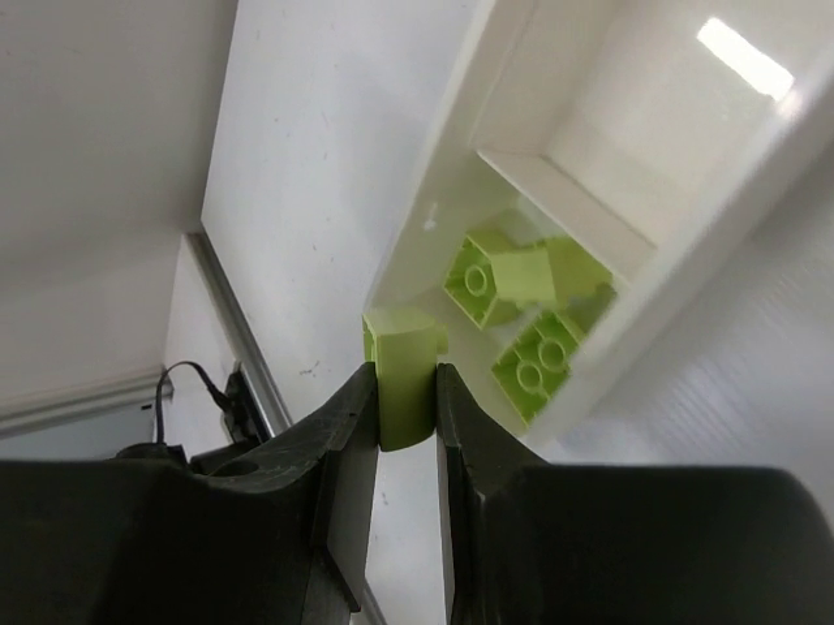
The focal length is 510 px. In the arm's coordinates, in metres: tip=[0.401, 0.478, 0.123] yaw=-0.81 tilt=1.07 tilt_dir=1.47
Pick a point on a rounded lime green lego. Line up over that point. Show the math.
Rounded lime green lego: pixel (404, 339)
Going straight down, the gripper lands at: (568, 339)
Offset right in the image ~ 0.009 m, after correcting for the viewing angle (in raw pixels, the point is left of the landing spot)
Offset up in the image ~ 0.014 m
Image right, in the arm's axes = (cos(yaw), sin(yaw)) = (cos(-0.81), sin(-0.81)) = (0.689, -0.724)
Image up, in the arm's axes = (-sin(yaw), cos(yaw)) = (0.724, 0.689)
Move = offset right * image right + offset up * image up = 0.009 * (0.689, -0.724) + 0.014 * (0.724, 0.689) = (0.016, 0.003) m
Target = tip + move = (0.401, 0.478) + (0.016, 0.003) = (0.417, 0.481) m
Length of the move = sqrt(0.016**2 + 0.003**2) = 0.016 m
Lined up before moving (within 0.02 m)? 0.016 < 0.02, so yes
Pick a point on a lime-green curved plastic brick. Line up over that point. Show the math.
Lime-green curved plastic brick: pixel (471, 283)
Going straight down, the gripper lands at: (568, 339)
Offset right in the image ~ -0.050 m
Offset up in the image ~ 0.019 m
Image right, in the arm's axes = (cos(yaw), sin(yaw)) = (cos(-0.81), sin(-0.81)) = (0.689, -0.724)
Image up, in the arm's axes = (-sin(yaw), cos(yaw)) = (0.724, 0.689)
Move = offset right * image right + offset up * image up = -0.050 * (0.689, -0.724) + 0.019 * (0.724, 0.689) = (-0.021, 0.049) m
Target = tip + move = (0.401, 0.478) + (-0.021, 0.049) = (0.380, 0.527) m
Length of the move = sqrt((-0.021)**2 + 0.049**2) = 0.053 m
Lined up before moving (within 0.02 m)? 0.053 >= 0.02, so no
